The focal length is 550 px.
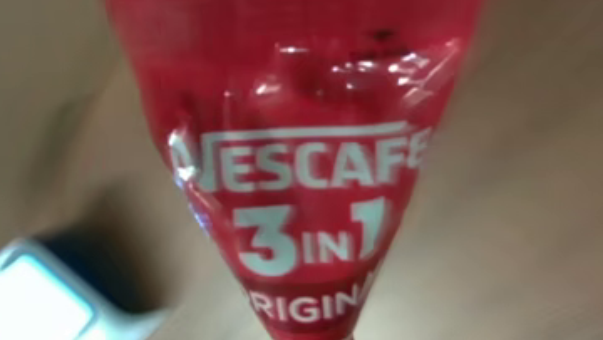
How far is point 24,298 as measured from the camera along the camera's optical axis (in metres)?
0.42

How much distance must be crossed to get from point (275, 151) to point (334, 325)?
2.4 cm

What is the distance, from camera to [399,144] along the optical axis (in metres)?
0.07

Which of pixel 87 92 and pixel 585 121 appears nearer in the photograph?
pixel 585 121

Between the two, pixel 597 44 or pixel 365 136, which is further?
pixel 597 44

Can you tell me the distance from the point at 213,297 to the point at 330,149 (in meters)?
0.39

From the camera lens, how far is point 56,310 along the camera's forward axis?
0.42 metres

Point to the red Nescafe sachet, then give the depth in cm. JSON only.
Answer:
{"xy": [293, 161], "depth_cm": 6.5}

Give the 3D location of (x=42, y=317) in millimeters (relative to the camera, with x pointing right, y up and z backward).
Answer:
(-200, -114, -423)

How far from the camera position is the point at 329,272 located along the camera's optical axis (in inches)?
2.68

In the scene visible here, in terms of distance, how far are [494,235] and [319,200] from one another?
0.28 meters

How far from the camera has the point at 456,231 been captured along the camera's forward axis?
0.33 meters

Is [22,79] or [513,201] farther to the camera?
[22,79]

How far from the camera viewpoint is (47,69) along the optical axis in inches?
15.92

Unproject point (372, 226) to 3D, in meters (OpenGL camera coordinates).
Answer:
(0.009, -0.007, -0.069)

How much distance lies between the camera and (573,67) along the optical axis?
0.28m

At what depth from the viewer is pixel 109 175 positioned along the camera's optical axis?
1.528ft

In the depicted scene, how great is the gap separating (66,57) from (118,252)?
0.17 metres
